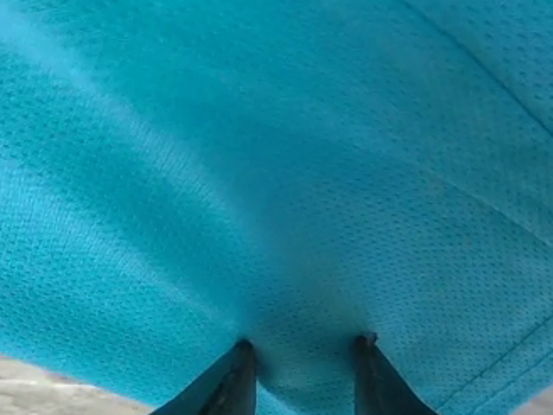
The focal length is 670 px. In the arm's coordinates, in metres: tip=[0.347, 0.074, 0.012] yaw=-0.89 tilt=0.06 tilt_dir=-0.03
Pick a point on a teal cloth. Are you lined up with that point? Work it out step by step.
Teal cloth: at (113, 125)
Going straight down, the gripper lands at: (303, 357)
Offset right in the picture ≈ -0.029 m
Offset up in the picture ≈ 0.060 m
Picture right, in the arm's axes = (cos(yaw), sin(yaw)) = (cos(-0.89), sin(-0.89)) = (0.629, -0.777)
Picture up, in the arm's axes = (-sin(yaw), cos(yaw)) = (0.777, 0.629)
Move = offset right × picture right + offset up × picture up = -0.029 × (0.629, -0.777) + 0.060 × (0.777, 0.629) = (0.028, 0.060) m
Goal = tip + move = (0.347, 0.074) + (0.028, 0.060) = (0.375, 0.134) m
Length of the move = √(0.028² + 0.060²) = 0.066 m
Lined up (within 0.02 m)? 0.066 ≥ 0.02, so no
